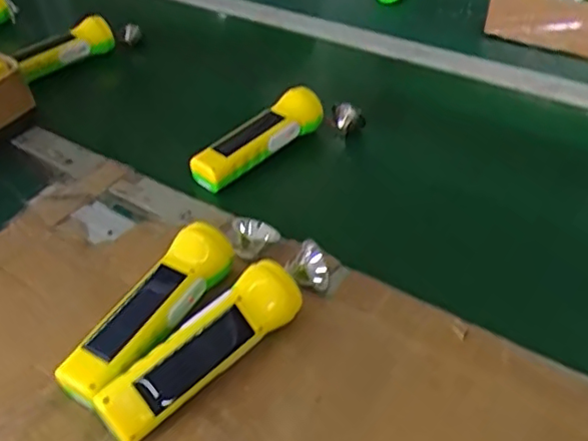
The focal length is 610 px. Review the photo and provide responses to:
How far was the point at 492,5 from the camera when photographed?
2.828 ft

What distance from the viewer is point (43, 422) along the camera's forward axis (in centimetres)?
43.0

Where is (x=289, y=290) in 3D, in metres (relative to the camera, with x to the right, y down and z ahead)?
(-0.003, 0.055, 0.476)

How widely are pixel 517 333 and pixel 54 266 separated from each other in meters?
0.660

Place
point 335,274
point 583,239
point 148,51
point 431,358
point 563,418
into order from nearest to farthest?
point 563,418 → point 431,358 → point 335,274 → point 583,239 → point 148,51

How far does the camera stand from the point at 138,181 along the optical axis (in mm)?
646

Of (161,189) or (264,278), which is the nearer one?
(264,278)

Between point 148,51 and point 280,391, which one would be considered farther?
point 148,51

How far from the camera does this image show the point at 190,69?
4.168ft

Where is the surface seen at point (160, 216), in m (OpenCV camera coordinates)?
(-0.132, -0.003, 0.602)

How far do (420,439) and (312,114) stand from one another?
1.306ft

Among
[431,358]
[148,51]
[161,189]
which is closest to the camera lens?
[431,358]

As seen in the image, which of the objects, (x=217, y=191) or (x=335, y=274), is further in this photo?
(x=217, y=191)

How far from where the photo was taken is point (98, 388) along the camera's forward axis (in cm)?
42.5

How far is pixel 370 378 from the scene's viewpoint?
450 millimetres

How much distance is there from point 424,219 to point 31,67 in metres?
0.579

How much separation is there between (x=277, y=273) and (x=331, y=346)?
7.1cm

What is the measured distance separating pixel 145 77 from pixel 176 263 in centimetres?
70.7

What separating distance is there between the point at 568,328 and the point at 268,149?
53.7 cm

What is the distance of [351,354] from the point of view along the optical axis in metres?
0.469

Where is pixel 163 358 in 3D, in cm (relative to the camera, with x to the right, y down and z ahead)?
(-9.1, 9.6, 42.4)

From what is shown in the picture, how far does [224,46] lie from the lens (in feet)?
4.409

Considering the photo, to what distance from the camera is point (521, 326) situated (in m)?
0.896
